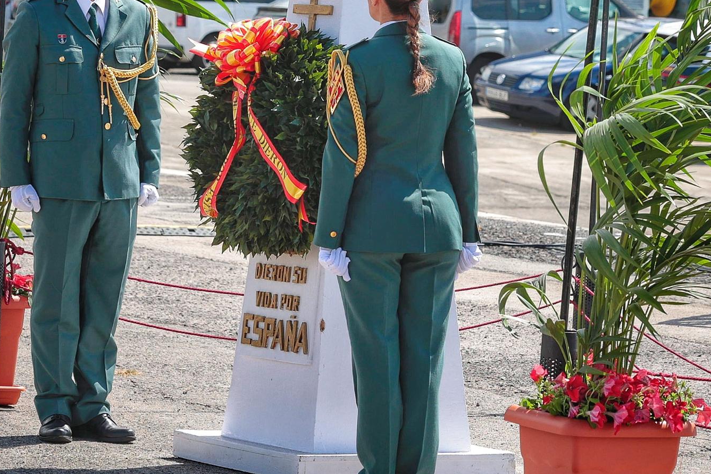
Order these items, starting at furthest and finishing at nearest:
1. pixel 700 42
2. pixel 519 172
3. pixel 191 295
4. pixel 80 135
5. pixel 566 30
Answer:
1. pixel 566 30
2. pixel 519 172
3. pixel 191 295
4. pixel 80 135
5. pixel 700 42

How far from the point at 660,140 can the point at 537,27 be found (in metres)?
36.7

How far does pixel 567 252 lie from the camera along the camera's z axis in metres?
10.00

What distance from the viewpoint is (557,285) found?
2058 centimetres

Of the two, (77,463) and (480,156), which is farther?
(480,156)

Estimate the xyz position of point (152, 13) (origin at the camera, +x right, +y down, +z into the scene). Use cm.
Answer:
(-87, -96, 1289)

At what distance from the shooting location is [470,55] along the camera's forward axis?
148 feet

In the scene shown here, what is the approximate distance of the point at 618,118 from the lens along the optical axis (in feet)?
29.8

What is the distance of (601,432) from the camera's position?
901cm

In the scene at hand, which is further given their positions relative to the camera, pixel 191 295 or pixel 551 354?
pixel 191 295

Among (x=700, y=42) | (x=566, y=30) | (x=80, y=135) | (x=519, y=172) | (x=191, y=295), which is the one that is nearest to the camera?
(x=700, y=42)

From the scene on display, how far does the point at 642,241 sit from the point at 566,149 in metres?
29.2

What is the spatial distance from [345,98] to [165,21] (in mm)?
38719

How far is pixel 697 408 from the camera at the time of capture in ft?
30.7

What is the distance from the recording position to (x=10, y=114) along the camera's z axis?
11934 mm

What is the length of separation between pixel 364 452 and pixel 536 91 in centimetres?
2982

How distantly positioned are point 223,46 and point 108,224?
1.16m

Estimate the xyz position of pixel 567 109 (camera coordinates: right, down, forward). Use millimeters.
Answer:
(703, -423, 9973)

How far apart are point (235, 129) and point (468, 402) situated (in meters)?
3.13

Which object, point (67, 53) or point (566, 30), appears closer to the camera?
point (67, 53)

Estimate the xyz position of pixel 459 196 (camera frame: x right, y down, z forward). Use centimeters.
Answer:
(36, -14, 1052)

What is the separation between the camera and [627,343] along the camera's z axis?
31.6ft

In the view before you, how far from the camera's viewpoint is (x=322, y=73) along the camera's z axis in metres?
11.2
